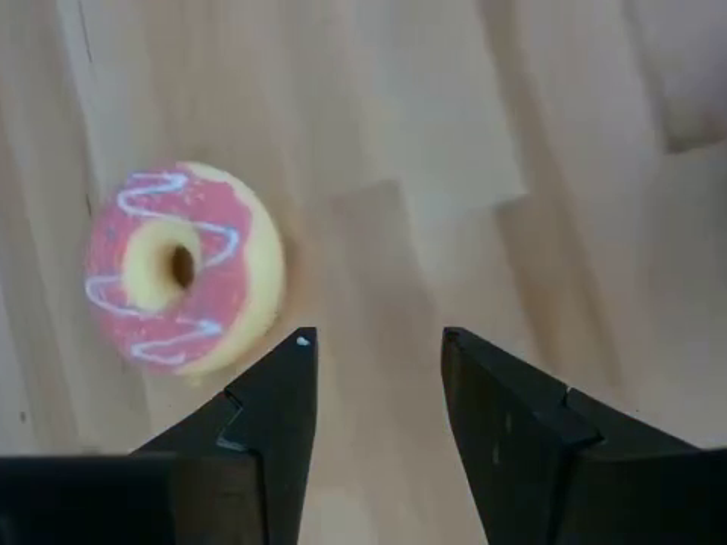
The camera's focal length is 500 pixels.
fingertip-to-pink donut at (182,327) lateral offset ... 6.9 centimetres to the left.
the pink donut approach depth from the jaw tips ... 6.5 centimetres.
